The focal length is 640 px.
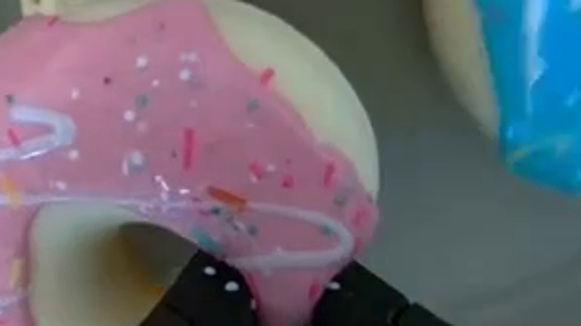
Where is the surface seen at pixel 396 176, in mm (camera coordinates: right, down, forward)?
(21, 3, 137)

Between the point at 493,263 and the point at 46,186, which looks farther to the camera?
the point at 493,263

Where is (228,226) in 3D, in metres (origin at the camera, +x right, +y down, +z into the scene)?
(-0.008, 0.008, 0.084)

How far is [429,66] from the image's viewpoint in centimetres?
12.9

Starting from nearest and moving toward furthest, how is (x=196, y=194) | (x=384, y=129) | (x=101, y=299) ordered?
1. (x=196, y=194)
2. (x=101, y=299)
3. (x=384, y=129)

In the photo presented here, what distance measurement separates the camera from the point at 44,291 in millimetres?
95

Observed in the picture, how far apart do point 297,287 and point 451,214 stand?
65 millimetres

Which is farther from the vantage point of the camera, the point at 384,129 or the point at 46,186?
the point at 384,129

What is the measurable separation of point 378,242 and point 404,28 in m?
0.046

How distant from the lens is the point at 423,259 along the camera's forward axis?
142 mm

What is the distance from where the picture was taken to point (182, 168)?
8.2 centimetres

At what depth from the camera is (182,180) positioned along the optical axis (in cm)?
8.3

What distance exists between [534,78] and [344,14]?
0.038 m

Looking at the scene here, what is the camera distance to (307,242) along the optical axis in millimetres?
85

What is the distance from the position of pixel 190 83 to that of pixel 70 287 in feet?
0.137

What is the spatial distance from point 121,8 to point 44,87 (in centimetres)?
1.5

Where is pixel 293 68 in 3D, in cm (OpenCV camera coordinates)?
(0.0, -1.2, 8.4)

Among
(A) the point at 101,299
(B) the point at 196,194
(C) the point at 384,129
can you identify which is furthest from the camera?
(C) the point at 384,129

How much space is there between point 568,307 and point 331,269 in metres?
0.080

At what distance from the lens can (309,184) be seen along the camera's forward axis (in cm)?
8.4

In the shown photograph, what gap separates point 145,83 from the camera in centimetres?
8.1

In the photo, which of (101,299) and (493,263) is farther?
(493,263)

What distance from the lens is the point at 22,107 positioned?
8.2 centimetres
